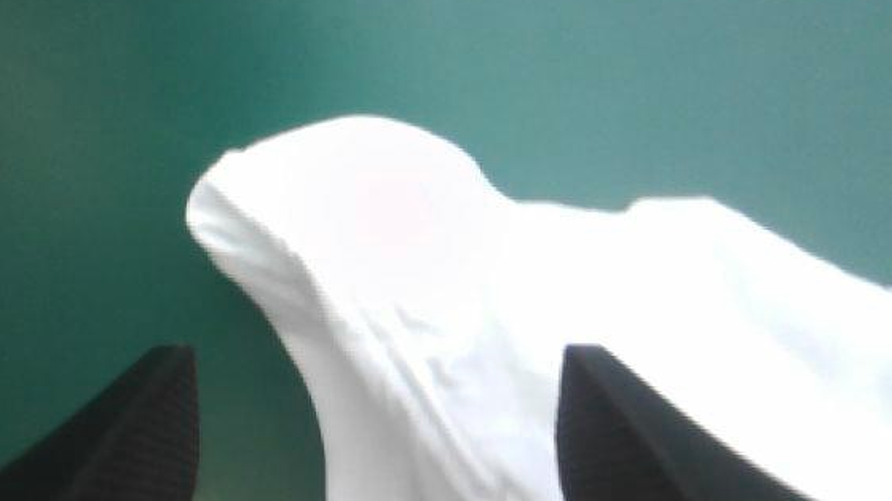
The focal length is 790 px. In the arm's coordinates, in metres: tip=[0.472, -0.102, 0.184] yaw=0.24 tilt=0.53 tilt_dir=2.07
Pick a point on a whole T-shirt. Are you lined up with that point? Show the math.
Whole T-shirt: pixel (425, 297)
Spot straight below the gripper: (432, 363)
Error right in the image: about -0.001 m
Error up in the image: about 0.017 m
Image right, in the arm's axes = (cos(yaw), sin(yaw)) = (cos(0.24), sin(0.24)) = (0.971, 0.238)
Image up, in the arm's axes = (-sin(yaw), cos(yaw)) = (-0.238, 0.971)
Move = error right * image right + error up * image up = -0.001 * (0.971, 0.238) + 0.017 * (-0.238, 0.971) = (-0.005, 0.016) m
New position = tip + move = (0.472, -0.102) + (-0.005, 0.016) = (0.467, -0.086) m
Distance to move = sqrt((-0.005)^2 + 0.016^2) = 0.017 m
Lined up (within 0.02 m)? 0.017 < 0.02, so yes
